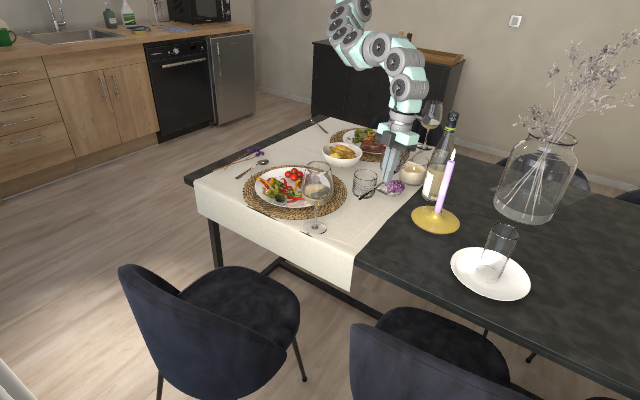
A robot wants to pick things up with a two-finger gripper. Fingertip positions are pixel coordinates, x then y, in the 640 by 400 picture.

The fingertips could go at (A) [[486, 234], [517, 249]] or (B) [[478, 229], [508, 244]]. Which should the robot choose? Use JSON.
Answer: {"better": "A", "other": "slips"}

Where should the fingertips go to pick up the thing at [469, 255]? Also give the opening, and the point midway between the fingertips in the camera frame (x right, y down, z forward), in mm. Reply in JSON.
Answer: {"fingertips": [[484, 234], [519, 248]], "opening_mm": 83, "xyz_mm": [452, 103, 900]}

